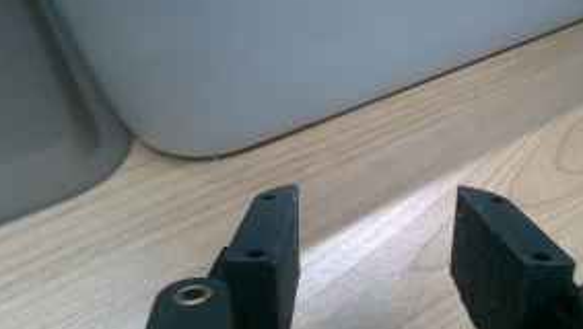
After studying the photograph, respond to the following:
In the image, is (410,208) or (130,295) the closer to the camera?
(130,295)

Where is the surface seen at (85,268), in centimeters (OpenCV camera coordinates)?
(-5.7, 2.9, 12.9)

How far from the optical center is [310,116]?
161 mm

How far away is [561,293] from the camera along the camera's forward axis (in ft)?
0.211

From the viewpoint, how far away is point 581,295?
6.1 centimetres

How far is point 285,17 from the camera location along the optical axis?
0.123 m

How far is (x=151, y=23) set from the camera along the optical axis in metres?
0.115

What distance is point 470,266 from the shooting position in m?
0.087

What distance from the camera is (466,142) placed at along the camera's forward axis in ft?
0.550

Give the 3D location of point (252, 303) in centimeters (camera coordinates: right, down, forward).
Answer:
(-0.6, 2.2, 7.1)

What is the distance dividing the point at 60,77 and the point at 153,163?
58 millimetres

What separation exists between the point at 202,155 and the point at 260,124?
0.071 feet

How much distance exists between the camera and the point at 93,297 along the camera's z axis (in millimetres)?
123

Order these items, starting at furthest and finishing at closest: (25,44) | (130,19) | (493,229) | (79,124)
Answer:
(25,44) → (79,124) → (130,19) → (493,229)

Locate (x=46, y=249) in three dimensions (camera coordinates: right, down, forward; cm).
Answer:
(-7.0, 2.5, 13.3)

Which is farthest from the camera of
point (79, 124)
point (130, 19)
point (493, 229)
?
point (79, 124)

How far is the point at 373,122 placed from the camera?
0.174 metres

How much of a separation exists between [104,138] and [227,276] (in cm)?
10.9

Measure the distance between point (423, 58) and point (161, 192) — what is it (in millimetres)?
109

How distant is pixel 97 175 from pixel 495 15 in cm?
16.4

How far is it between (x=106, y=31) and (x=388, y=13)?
0.272 feet

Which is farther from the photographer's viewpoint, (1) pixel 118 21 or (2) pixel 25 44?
(2) pixel 25 44

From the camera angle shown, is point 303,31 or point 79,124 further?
point 79,124
